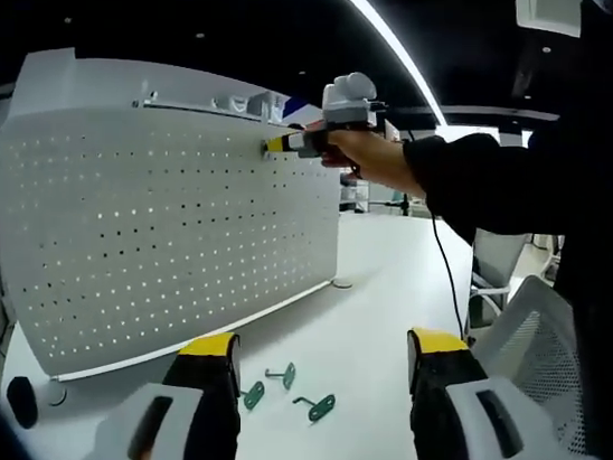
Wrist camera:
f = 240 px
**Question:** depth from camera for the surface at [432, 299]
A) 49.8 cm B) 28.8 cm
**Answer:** A

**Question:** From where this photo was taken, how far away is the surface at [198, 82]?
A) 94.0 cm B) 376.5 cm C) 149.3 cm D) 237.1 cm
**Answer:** D

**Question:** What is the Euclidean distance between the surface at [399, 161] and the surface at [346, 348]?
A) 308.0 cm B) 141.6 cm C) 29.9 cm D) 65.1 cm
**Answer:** C

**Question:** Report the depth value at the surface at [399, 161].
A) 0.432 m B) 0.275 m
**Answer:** B

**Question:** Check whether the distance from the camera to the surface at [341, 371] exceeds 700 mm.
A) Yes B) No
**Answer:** B

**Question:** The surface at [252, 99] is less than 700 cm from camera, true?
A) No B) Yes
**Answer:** B

